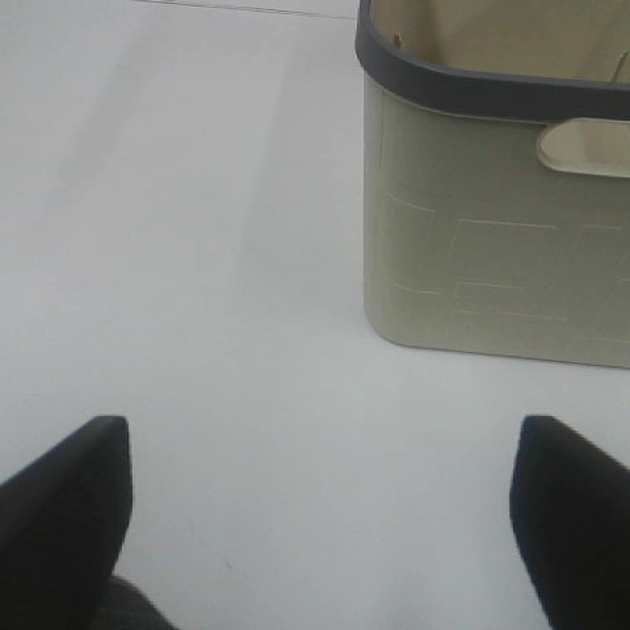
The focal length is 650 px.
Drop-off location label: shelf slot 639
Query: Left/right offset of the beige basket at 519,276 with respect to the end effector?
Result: Right by 0.106 m
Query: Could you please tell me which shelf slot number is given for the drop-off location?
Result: The drop-off location is shelf slot 639.
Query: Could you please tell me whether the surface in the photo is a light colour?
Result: Yes, the surface is a pale whitish grey.
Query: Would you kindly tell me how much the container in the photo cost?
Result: I'm sorry, but I can't tell the container's price from the photo.
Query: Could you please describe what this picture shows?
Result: A beige container with a dark grey rim stands on a pale surface at the upper right, with dark gripper fingers visible at the lower left and right edges.
